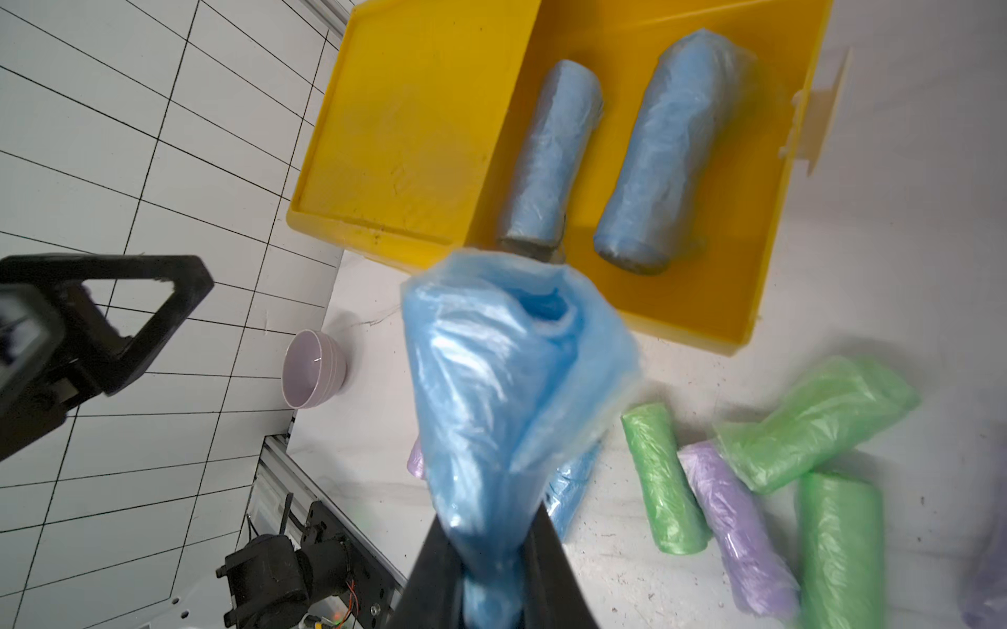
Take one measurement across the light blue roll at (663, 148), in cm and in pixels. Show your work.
Real size ≈ 3.8 cm
Endpoints: (631, 137), (706, 164)
Apparent size = √((706 - 631)² + (164 - 137)²) = 80 px
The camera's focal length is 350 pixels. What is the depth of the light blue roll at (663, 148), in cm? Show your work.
Distance = focal length · real size / apparent size = 350 · 3.8 / 80 = 16.6 cm
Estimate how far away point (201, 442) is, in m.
0.599
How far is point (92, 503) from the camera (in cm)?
50.3
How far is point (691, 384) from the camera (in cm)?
30.6
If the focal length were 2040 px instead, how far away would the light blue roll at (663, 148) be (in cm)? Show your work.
Distance = focal length · real size / apparent size = 2040 · 3.8 / 80 = 96.9 cm
